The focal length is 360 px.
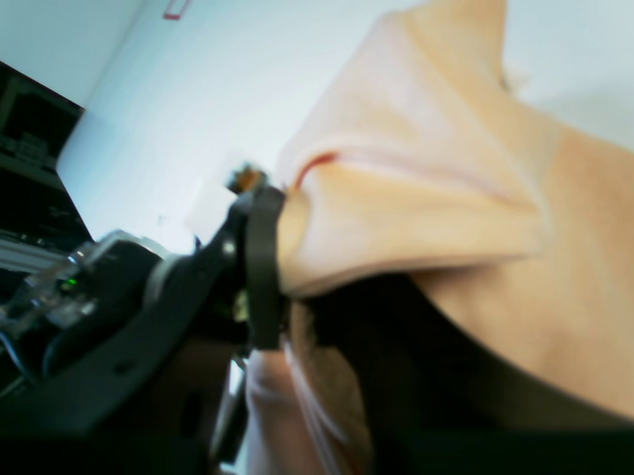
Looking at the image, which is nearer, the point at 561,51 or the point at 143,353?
the point at 143,353

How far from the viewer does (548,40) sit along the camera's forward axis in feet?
0.692

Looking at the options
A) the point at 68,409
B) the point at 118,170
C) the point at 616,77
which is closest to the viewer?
the point at 68,409

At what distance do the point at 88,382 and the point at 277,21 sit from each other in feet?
1.394

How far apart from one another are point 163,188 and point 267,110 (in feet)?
0.551

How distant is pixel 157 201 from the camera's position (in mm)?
421

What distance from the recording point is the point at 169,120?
0.475 metres

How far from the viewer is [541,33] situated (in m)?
0.214

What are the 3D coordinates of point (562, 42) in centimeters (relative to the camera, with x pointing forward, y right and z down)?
(20.6, 13.4, -10.7)

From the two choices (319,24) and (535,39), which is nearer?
(535,39)

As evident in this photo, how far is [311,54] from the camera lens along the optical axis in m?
0.334

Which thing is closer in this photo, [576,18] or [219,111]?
[576,18]

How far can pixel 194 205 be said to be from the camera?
0.369 meters

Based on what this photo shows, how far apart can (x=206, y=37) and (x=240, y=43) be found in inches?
4.01

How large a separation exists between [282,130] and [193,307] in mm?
274

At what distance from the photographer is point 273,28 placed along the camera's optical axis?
0.389 metres

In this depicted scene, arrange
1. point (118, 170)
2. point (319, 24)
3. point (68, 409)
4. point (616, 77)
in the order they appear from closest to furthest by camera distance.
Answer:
1. point (68, 409)
2. point (616, 77)
3. point (319, 24)
4. point (118, 170)

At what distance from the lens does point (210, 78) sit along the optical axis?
1.444 feet

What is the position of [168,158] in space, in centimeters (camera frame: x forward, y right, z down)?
(43.9, -18.5, -9.8)

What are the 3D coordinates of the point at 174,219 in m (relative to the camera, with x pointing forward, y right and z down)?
(0.385, -0.155, -0.020)

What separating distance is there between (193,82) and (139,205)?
0.176 meters

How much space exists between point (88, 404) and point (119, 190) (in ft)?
1.728

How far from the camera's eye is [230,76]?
411mm
